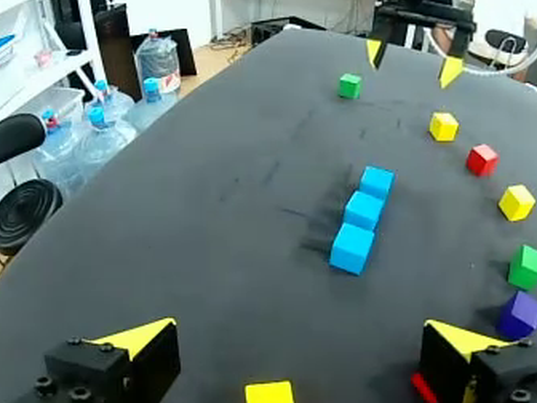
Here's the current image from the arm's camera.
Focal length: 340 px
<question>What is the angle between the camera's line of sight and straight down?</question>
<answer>45 deg</answer>
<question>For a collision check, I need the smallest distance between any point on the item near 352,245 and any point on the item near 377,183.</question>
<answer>55 mm</answer>
